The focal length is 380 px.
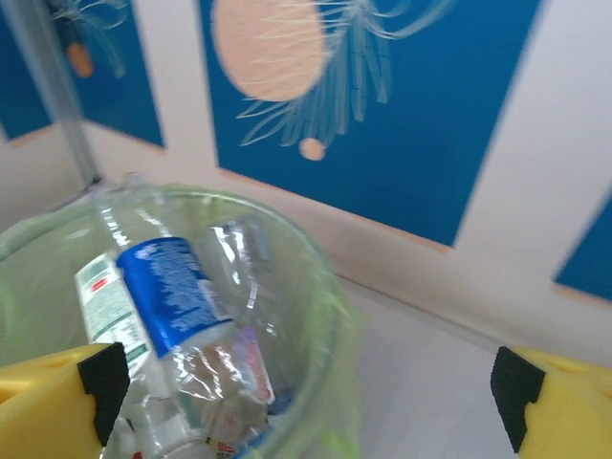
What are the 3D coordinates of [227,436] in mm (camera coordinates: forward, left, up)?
(250, 52, -139)

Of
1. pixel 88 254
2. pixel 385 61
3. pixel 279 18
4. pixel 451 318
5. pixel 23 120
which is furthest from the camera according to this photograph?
pixel 23 120

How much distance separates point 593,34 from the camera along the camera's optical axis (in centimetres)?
32.6

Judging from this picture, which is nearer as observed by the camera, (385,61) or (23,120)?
(385,61)

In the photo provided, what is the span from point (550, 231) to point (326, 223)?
0.308m

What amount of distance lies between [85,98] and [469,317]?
82.8 cm

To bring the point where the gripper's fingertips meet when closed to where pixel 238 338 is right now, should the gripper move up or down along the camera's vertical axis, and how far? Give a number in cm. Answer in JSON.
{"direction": "down", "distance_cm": 4.4}

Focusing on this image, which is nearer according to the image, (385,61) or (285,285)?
(285,285)

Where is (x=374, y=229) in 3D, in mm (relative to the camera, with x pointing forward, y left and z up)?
(570, -106, 1)

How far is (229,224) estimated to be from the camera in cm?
31.3

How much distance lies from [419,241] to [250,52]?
1.162ft

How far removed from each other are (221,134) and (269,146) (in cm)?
9.5

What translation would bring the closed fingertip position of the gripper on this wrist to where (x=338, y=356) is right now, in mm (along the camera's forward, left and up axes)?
(131, -19, -42)

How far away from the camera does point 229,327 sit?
266 millimetres

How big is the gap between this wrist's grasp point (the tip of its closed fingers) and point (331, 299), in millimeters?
157

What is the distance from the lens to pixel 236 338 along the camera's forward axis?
0.266 meters

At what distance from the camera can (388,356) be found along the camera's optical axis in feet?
1.744

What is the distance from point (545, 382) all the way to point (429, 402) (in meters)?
0.465

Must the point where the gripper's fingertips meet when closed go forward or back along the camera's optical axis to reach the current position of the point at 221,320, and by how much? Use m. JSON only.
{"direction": "forward", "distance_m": 0.170}

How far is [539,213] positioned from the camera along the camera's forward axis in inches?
17.06

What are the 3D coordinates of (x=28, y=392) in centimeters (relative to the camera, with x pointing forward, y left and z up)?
(6.7, 5.0, -3.0)

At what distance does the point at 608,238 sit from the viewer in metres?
0.411

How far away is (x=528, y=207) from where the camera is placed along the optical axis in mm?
436

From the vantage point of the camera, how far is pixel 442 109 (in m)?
0.425

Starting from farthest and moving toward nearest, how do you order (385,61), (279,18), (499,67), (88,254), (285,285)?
1. (279,18)
2. (385,61)
3. (499,67)
4. (88,254)
5. (285,285)

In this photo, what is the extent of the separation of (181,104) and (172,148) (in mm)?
103

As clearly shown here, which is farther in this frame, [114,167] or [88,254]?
[114,167]
